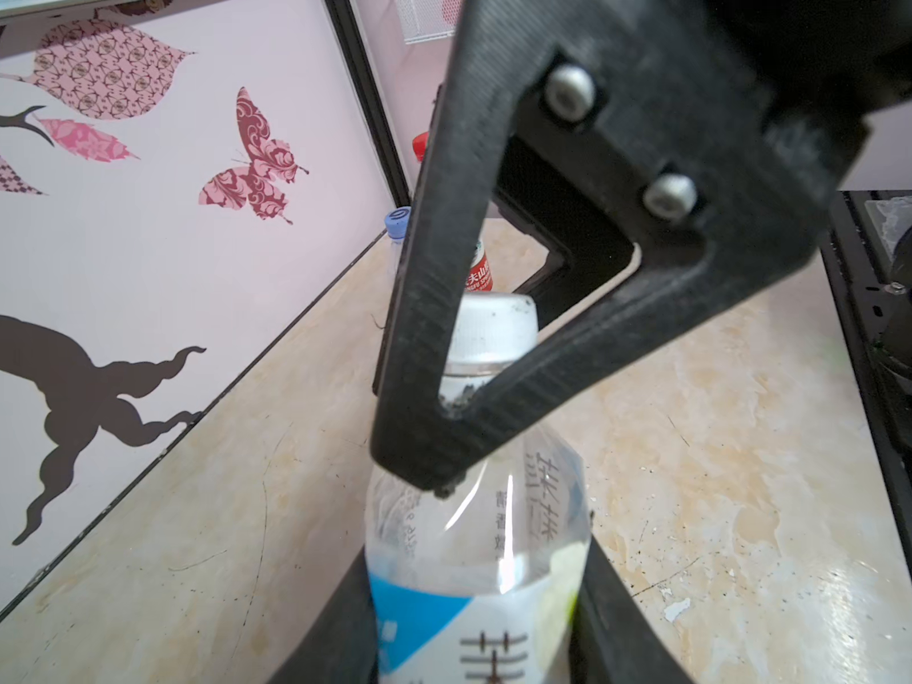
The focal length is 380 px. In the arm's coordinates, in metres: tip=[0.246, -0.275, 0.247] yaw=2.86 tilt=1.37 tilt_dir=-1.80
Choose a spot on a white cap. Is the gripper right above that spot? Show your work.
White cap: pixel (494, 336)
Going straight down, the gripper lands at: (475, 544)
Error right in the image ≈ 0.016 m
Error up in the image ≈ 0.014 m
Image right, in the arm's axes = (cos(yaw), sin(yaw)) = (cos(2.86), sin(2.86)) = (-0.961, 0.278)
Image up, in the arm's axes = (-sin(yaw), cos(yaw)) = (-0.278, -0.961)
Move = error right × image right + error up × image up = 0.016 × (-0.961, 0.278) + 0.014 × (-0.278, -0.961) = (-0.019, -0.009) m
Goal = tip + move = (0.246, -0.275) + (-0.019, -0.009) = (0.227, -0.284) m
Distance to move = √((-0.019)² + (-0.009)²) = 0.021 m
Lined up (within 0.02 m)? 0.021 ≥ 0.02, so no
